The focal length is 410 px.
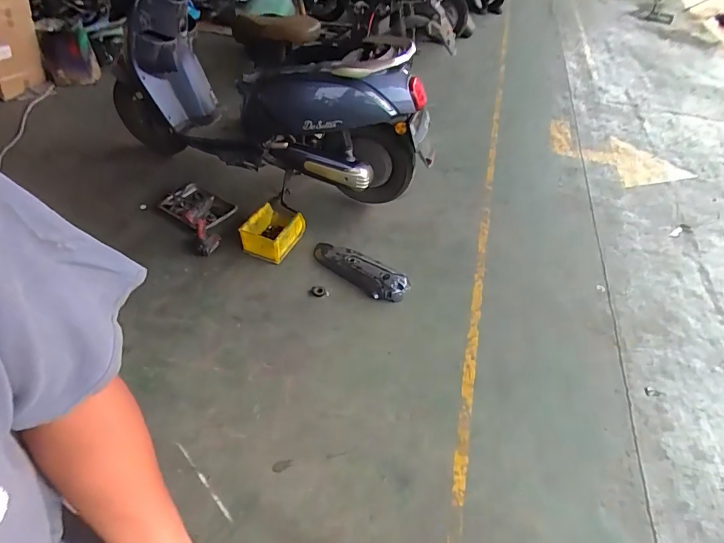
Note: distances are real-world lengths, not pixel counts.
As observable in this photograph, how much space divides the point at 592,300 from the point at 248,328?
1.476 metres

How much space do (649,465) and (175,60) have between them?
257.1cm

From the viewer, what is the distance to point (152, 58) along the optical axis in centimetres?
190.4

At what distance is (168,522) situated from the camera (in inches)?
15.93

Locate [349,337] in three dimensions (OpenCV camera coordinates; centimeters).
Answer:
(-5.0, 26.3, 164.5)

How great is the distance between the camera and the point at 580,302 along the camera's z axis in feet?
5.926

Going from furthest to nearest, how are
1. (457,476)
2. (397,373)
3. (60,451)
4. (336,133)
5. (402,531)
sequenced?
(336,133)
(397,373)
(457,476)
(402,531)
(60,451)

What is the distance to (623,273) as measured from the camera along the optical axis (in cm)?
191.1

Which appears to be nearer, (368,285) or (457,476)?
(457,476)

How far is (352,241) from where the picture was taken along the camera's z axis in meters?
2.005

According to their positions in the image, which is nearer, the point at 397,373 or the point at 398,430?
the point at 398,430

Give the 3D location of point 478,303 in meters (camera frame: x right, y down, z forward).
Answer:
(0.509, 0.141, 1.806)

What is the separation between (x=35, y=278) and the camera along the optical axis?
0.268 metres

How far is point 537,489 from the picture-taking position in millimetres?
1345

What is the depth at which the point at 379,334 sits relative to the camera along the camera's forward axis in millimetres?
1675

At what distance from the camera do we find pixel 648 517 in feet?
4.114

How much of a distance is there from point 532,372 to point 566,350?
0.184 m

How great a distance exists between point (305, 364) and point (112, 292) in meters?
1.238

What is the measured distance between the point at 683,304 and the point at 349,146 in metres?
1.656

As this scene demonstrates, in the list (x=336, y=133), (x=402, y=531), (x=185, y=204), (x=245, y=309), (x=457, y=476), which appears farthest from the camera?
(x=185, y=204)

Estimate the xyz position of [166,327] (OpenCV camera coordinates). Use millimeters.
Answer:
(-785, 225, 1659)

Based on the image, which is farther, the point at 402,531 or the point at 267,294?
the point at 267,294

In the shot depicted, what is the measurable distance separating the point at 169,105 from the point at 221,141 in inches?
13.95
